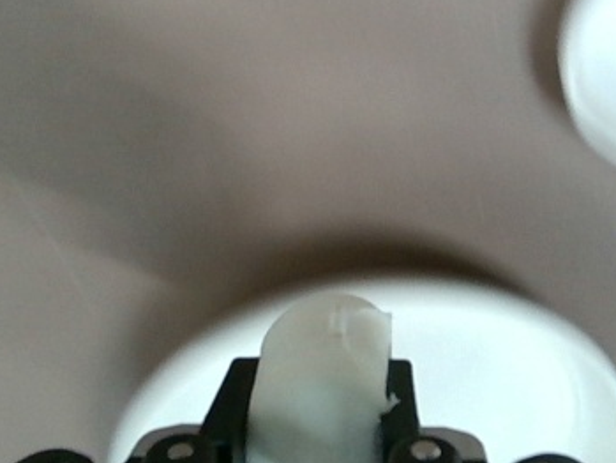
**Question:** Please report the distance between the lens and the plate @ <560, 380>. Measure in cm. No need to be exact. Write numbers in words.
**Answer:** Twenty-six centimetres

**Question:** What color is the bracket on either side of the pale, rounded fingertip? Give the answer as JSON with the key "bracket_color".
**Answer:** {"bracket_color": "black"}

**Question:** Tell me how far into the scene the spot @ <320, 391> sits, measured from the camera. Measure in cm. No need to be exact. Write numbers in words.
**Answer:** Thirteen centimetres

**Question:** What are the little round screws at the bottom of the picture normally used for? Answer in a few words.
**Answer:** Fastening parts together

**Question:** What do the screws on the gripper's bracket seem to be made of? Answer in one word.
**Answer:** Metal

